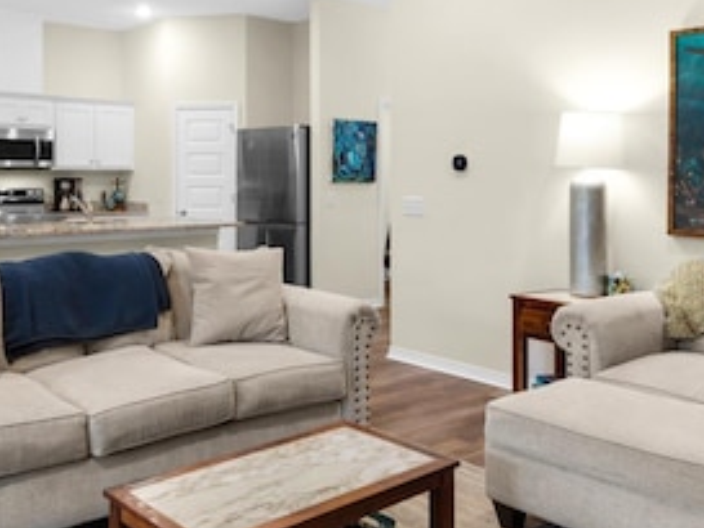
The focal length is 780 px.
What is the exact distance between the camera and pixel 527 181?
4790mm

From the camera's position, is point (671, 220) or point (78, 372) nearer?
point (78, 372)

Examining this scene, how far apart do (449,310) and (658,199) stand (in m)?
1.45

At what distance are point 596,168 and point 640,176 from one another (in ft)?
0.70

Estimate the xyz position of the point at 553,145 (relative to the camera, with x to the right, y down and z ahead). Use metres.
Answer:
(1.09, -0.69, 4.66)

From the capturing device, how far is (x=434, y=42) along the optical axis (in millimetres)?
5095

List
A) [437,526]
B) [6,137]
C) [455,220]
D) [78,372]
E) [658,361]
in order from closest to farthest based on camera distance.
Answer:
[437,526] → [78,372] → [658,361] → [455,220] → [6,137]

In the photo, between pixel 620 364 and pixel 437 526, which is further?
pixel 620 364

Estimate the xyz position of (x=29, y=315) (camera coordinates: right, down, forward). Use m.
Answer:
(-1.34, 0.22, 3.08)

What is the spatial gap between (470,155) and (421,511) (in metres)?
2.51

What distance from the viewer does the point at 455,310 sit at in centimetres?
520

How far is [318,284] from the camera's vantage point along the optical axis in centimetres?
726

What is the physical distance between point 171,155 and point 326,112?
1.78 meters

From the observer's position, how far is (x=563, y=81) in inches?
180

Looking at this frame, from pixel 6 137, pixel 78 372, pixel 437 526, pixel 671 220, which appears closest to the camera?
pixel 437 526

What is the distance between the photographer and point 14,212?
23.4 feet

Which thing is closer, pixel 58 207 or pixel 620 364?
pixel 620 364

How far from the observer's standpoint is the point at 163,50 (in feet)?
25.3

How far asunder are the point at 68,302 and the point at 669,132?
3.02 meters

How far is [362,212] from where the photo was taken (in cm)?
747

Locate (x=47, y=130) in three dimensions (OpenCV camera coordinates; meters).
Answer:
(-3.05, -1.34, 7.30)

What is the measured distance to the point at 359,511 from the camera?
2.19 m

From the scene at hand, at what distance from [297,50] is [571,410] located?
19.5 ft
